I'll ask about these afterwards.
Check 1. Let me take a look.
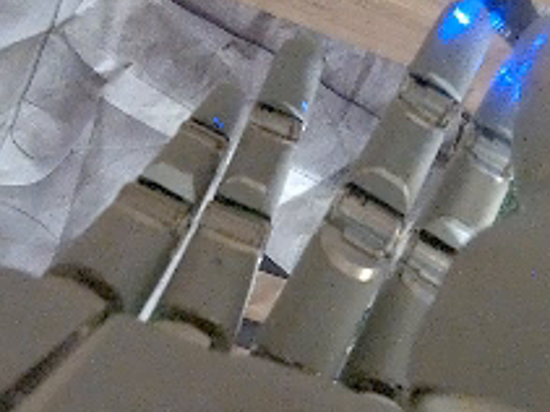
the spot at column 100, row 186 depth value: 23.3 in
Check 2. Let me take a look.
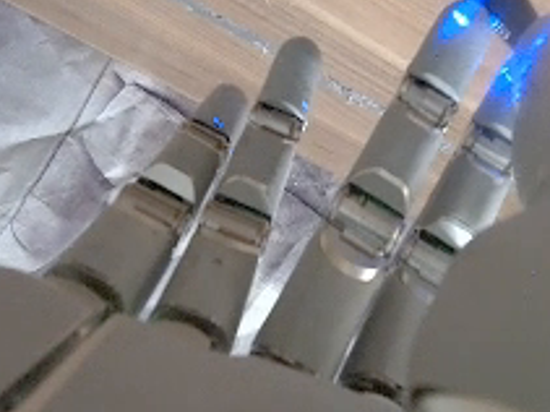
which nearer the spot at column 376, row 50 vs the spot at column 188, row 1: the spot at column 376, row 50
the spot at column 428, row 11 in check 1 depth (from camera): 17.5 in
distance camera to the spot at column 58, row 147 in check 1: 22.8 in
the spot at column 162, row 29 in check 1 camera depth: 23.1 in
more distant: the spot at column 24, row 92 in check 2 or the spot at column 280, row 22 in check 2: the spot at column 24, row 92 in check 2
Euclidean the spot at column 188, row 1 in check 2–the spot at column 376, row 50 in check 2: 4.9 in
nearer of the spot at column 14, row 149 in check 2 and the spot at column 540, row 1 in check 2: the spot at column 540, row 1 in check 2
